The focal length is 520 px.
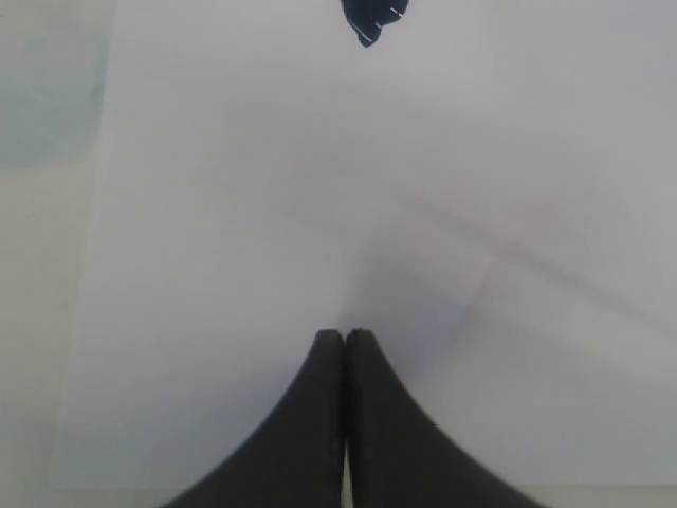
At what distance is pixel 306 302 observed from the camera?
0.133 metres

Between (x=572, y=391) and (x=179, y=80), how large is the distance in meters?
0.134

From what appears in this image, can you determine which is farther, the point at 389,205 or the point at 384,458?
the point at 389,205

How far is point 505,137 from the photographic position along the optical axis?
152 mm

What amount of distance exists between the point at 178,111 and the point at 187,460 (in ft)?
0.291

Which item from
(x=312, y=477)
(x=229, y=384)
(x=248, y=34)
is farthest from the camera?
(x=248, y=34)

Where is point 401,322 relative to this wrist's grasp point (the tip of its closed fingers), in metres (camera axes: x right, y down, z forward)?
(0.015, -0.008, 0.015)

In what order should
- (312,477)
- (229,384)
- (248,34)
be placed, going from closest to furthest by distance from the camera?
(312,477)
(229,384)
(248,34)

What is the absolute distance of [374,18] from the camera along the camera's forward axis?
160 millimetres

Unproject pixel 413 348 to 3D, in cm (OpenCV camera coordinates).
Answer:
(1.9, 3.0, 13.3)

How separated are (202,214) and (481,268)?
0.248 feet

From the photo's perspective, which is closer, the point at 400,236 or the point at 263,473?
the point at 263,473

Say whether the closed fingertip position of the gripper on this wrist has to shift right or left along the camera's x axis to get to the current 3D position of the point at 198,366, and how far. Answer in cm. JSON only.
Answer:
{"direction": "left", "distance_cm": 3.5}

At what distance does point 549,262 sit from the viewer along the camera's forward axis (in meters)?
0.143

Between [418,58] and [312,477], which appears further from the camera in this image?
[418,58]

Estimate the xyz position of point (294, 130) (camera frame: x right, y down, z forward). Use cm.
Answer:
(-1.2, -2.8, 14.5)

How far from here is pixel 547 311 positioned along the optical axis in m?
0.140

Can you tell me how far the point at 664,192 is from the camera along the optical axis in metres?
0.153

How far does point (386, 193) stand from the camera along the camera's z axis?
14.3 centimetres

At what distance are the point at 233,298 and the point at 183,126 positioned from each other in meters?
0.049

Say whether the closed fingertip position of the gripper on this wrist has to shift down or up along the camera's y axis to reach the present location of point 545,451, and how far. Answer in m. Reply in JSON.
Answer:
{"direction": "down", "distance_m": 0.023}

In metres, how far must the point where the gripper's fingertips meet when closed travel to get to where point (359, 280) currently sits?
0.025

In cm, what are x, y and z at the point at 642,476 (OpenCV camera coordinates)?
(7.7, 6.2, 13.2)

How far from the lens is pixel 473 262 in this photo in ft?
0.462

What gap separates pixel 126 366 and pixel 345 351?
5.7 cm

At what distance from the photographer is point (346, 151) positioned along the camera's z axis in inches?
5.71

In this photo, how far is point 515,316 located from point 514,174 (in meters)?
0.041
